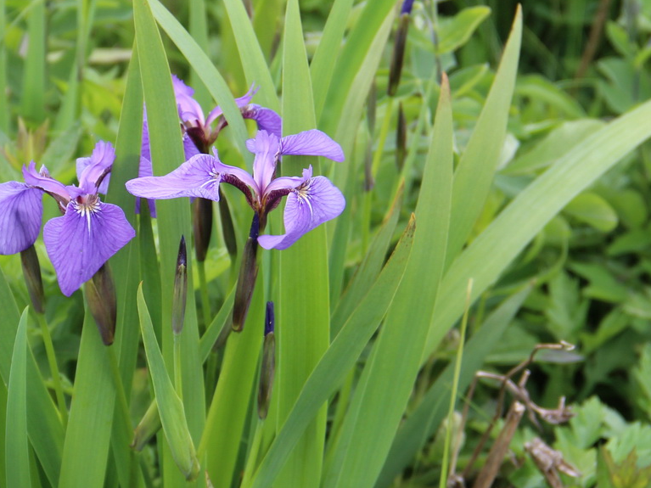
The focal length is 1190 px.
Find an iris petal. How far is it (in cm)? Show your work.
Location: (191, 180)
Endpoints: (127, 187), (249, 174)
Size in the image = √((249 − 127)² + (187 − 174)²) = 123 px
Actual size ≈ 5.0 cm
Distance from the camera = focal length × actual size ÷ size in the image = 1190 × 5.0 ÷ 123 = 48.4 cm
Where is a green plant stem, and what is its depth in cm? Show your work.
Location: (53, 365)
Endpoints: (41, 312), (65, 423)
Size in the image = √((65 − 41)² + (423 − 312)²) = 114 px
Actual size ≈ 5.1 cm
Distance from the camera = focal length × actual size ÷ size in the image = 1190 × 5.1 ÷ 114 = 53.2 cm
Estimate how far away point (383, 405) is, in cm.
56.6
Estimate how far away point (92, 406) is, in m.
0.528
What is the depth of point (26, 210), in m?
0.504
